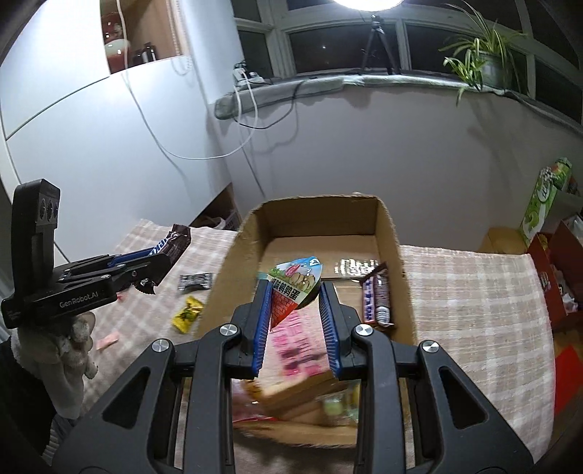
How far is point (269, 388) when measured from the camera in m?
0.138

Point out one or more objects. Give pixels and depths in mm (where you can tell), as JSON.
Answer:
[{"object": "yellow sweet", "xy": [187, 313], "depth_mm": 243}, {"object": "pink wrapper", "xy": [108, 342]}, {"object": "snack pouch", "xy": [293, 287], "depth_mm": 117}, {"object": "potted plant", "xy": [484, 65]}, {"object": "dark grey sachet", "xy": [194, 282], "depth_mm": 280}, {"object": "purple-and-white bar", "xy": [377, 300], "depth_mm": 186}]

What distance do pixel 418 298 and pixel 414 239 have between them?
0.555 m

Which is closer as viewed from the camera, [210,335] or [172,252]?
[210,335]

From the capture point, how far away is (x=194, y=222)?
735 millimetres

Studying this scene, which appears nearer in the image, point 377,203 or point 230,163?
point 377,203

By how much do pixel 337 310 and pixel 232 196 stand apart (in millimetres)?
839

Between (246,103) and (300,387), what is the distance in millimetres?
681

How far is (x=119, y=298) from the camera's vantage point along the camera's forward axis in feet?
0.931

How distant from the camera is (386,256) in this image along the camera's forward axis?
230mm

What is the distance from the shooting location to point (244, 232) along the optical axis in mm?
265

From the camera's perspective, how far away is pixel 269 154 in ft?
2.260

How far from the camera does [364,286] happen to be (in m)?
0.220

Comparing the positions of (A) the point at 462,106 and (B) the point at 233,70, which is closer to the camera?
(A) the point at 462,106

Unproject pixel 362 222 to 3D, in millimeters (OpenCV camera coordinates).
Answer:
(91, -10, 283)

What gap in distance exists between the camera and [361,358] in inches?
2.63

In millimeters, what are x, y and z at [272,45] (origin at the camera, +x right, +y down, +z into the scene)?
(-116, -1060, 961)

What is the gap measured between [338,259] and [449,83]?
20.35 inches
